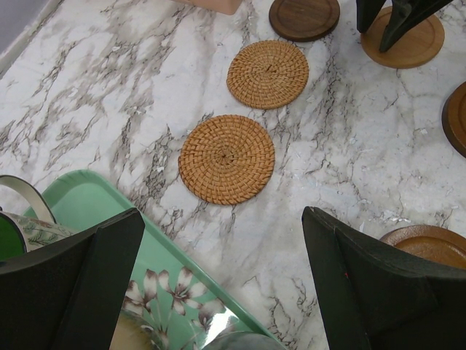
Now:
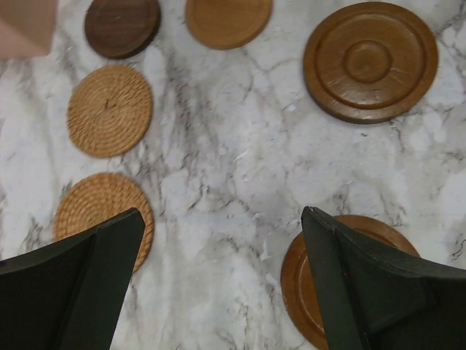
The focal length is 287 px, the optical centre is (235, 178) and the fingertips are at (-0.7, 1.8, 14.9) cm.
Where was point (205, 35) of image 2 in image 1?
[369, 49]
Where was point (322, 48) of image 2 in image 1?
out of view
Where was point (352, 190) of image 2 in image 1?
[454, 214]
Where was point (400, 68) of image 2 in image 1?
out of view
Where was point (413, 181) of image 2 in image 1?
out of view
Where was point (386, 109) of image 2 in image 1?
out of view
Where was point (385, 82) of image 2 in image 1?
out of view
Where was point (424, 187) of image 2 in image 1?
out of view
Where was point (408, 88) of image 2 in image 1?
out of view
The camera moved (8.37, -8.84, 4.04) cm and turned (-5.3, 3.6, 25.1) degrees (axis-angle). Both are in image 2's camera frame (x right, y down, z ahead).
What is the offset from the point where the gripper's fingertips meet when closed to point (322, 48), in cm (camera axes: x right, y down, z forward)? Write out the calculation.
In image 1: out of view, so can't triangulate
Estimated depth ≈ 25.3 cm
Right of the camera = (x − centre x) × depth ÷ focal length = (322 − 235) × 25.3 ÷ 287 = 7.7 cm
Down from the camera = (y − centre y) × depth ÷ focal length = (48 − 178) × 25.3 ÷ 287 = -11.5 cm
Offset = (right, down, depth) − fingertips = (7.7, -11.5, 25.3) − (-0.7, 1.8, 14.9) = (8.4, -13.3, 10.4) cm
Would closing now pinch that exact spot? no
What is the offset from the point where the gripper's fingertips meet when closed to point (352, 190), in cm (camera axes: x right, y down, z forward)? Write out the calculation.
In image 1: (454, 214)
Lens distortion: small
With the camera's turn undone = (454, 214) rotated by (5.3, -3.6, -25.1) degrees = (418, 98)
Shift in y = 98 − 190 = -92 px
Pixels from centre = 98 − 178 = -80 px
Depth = (focal length × move down − pixels from centre × move ahead) ÷ shift = (287 × (-8.84) − (-80) × 4.04) ÷ (-92) = (-2537.08 − (-323.2)) ÷ (-92) = -2213.88 ÷ (-92) = 24.1 cm
Right of the camera = (x − centre x) × depth ÷ focal length = (352 − 235) × 24.1 ÷ 287 = 9.8 cm
Down from the camera = (y − centre y) × depth ÷ focal length = (190 − 178) × 24.1 ÷ 287 = 1.0 cm
Offset = (right, down, depth) − fingertips = (9.8, 1.0, 24.1) − (-0.7, 1.8, 14.9) = (10.5, -0.8, 9.2) cm
Would closing now pinch that exact spot? no
